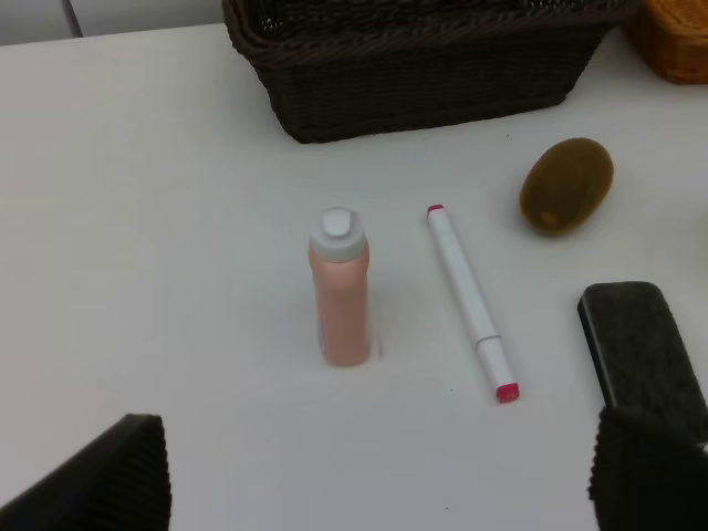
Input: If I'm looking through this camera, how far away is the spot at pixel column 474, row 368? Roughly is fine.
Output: Approx. 432 millimetres.
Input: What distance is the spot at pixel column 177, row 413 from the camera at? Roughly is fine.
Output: Approx. 415 millimetres.
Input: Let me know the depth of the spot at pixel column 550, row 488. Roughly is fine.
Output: Approx. 387 millimetres.
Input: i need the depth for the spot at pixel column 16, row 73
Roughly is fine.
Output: Approx. 609 millimetres.
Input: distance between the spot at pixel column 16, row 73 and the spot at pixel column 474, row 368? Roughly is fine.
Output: Approx. 485 millimetres.
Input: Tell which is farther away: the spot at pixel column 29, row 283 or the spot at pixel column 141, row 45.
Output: The spot at pixel column 141, row 45.
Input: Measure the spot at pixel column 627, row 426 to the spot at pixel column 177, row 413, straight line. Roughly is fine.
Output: Approx. 349 millimetres.
